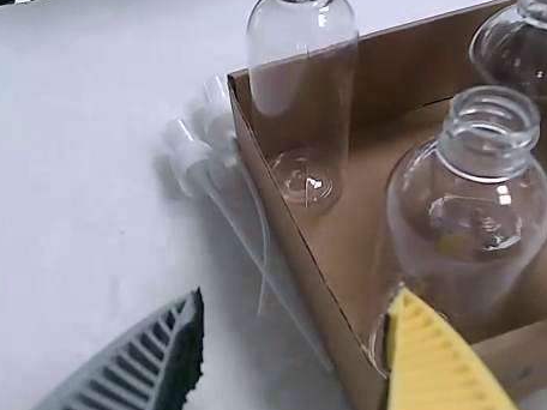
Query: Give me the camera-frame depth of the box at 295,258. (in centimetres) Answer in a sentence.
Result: The range from the camera to the box at 295,258 is 19.9 cm.
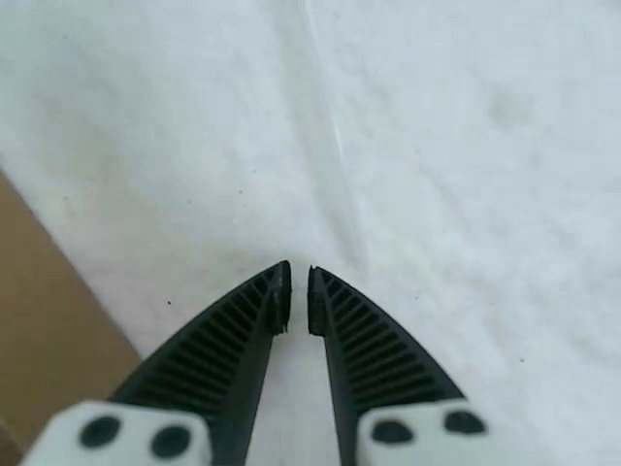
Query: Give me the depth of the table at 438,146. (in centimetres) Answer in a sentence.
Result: The range from the camera to the table at 438,146 is 12.4 cm.
